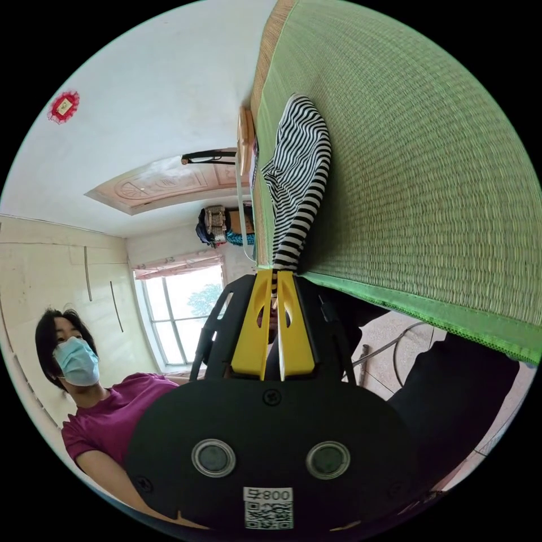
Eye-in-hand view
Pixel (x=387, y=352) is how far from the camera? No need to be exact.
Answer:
74 cm
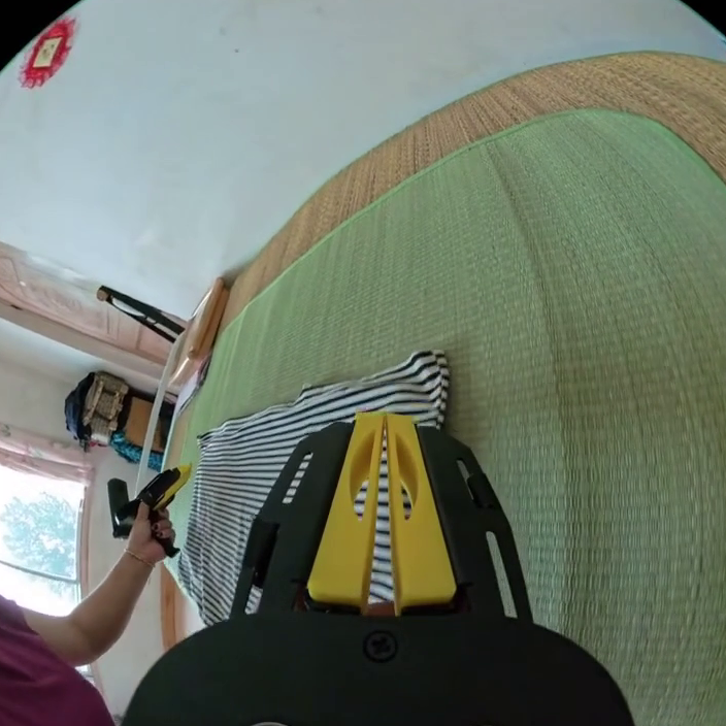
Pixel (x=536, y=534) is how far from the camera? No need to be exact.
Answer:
16 cm
